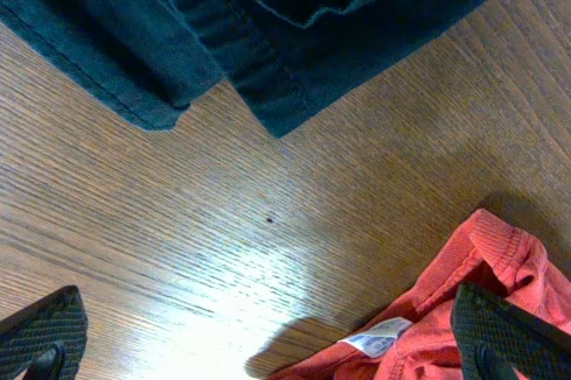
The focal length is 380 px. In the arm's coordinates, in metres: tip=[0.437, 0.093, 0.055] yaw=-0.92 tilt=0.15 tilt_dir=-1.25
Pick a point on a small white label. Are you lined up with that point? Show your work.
Small white label: at (373, 340)
Going straight down, the gripper lands at: (246, 178)
Error right in the picture ≈ 0.065 m
Error up in the picture ≈ -0.102 m
Picture right, in the arm's axes = (cos(yaw), sin(yaw)) = (cos(-0.92), sin(-0.92)) = (0.606, -0.796)
Picture up, in the arm's axes = (-sin(yaw), cos(yaw)) = (0.796, 0.606)
Move = error right · picture right + error up · picture up = 0.065 · (0.606, -0.796) + (-0.102) · (0.796, 0.606) = (-0.042, -0.114) m
New position = tip + move = (0.437, 0.093) + (-0.042, -0.114) = (0.395, -0.021) m
Length of the move = √((-0.042)² + (-0.114)²) = 0.121 m
Lined up (within 0.02 m)? 0.121 ≥ 0.02, so no
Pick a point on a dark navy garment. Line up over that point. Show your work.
Dark navy garment: at (152, 28)
Going straight down, the gripper lands at: (246, 178)
Error right in the picture ≈ -0.023 m
Error up in the picture ≈ 0.062 m
Picture right, in the arm's axes = (cos(yaw), sin(yaw)) = (cos(-0.92), sin(-0.92)) = (0.606, -0.796)
Picture up, in the arm's axes = (-sin(yaw), cos(yaw)) = (0.796, 0.606)
Move = error right · picture right + error up · picture up = -0.023 · (0.606, -0.796) + 0.062 · (0.796, 0.606) = (0.035, 0.056) m
New position = tip + move = (0.437, 0.093) + (0.035, 0.056) = (0.472, 0.149) m
Length of the move = √(0.035² + 0.056²) = 0.066 m
Lined up to begin with (within 0.02 m)? 0.066 ≥ 0.02, so no
